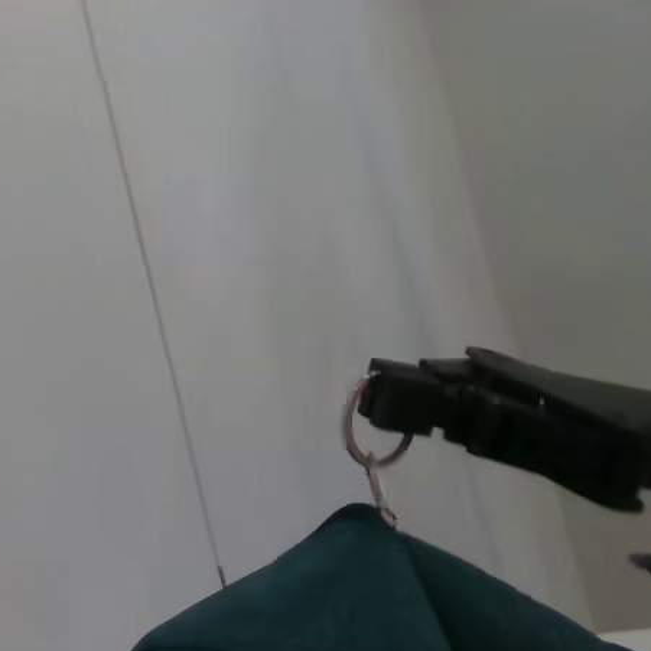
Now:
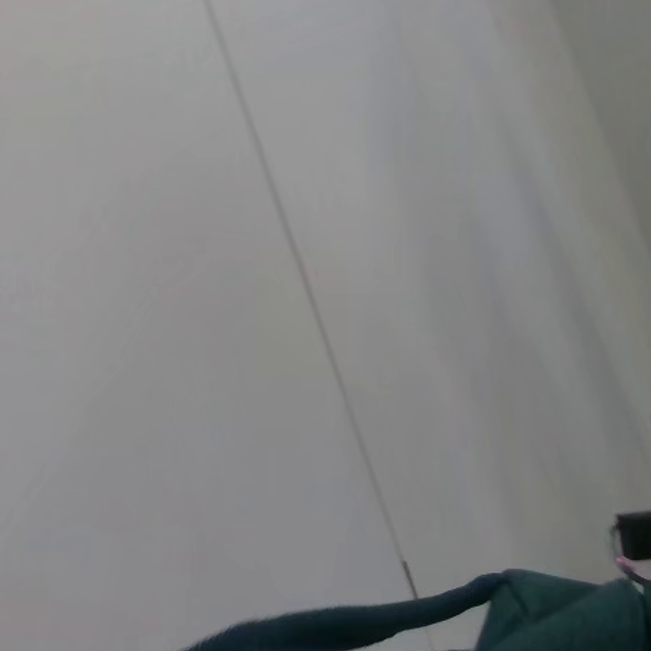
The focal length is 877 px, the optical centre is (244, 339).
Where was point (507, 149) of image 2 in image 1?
[369, 168]
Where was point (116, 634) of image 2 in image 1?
out of view
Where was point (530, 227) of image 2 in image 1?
[384, 245]
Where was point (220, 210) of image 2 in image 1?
[62, 185]
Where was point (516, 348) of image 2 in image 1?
[357, 360]
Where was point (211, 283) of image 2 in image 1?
[43, 260]
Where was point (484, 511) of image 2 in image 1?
[308, 517]
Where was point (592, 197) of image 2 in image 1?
[446, 224]
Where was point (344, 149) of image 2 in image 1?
[204, 143]
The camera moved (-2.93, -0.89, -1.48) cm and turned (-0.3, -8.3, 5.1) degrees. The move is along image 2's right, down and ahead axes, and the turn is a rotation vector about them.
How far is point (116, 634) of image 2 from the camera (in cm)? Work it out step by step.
Same point in image 1: out of view, so can't triangulate
Depth by eye ~ 47.4 cm
